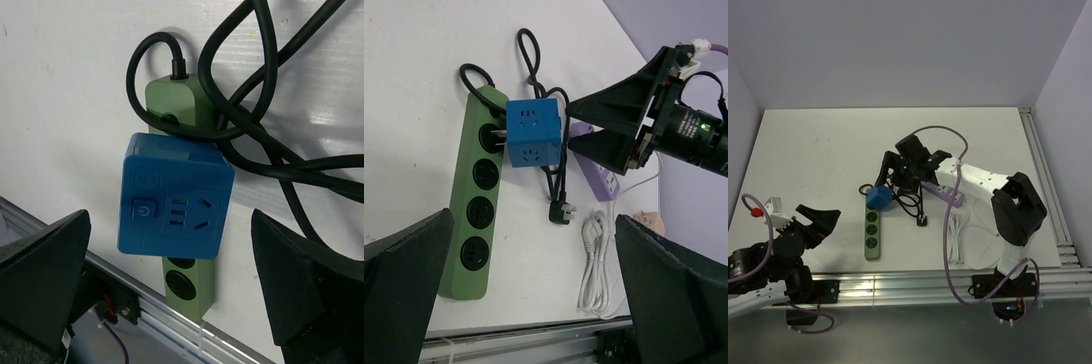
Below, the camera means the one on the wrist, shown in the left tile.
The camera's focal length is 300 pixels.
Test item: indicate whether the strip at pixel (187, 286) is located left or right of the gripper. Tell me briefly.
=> Looks like right.
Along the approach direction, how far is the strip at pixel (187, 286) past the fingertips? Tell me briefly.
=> Close to 27 millimetres.
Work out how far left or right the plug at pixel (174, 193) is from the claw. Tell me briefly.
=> 2 millimetres right.
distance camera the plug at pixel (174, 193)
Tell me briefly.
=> About 158 millimetres from the camera.
